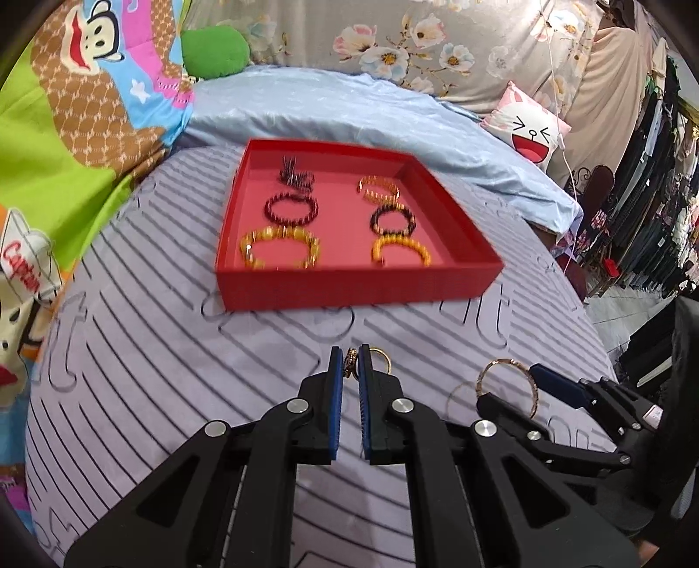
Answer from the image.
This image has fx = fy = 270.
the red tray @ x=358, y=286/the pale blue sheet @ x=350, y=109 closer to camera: the red tray
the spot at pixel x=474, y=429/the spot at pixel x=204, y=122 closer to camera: the spot at pixel x=474, y=429
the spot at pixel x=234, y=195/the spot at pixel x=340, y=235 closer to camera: the spot at pixel x=234, y=195
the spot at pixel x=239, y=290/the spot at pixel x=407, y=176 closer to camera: the spot at pixel x=239, y=290
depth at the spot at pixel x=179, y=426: 128 mm
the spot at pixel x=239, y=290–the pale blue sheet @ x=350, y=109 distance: 565 mm
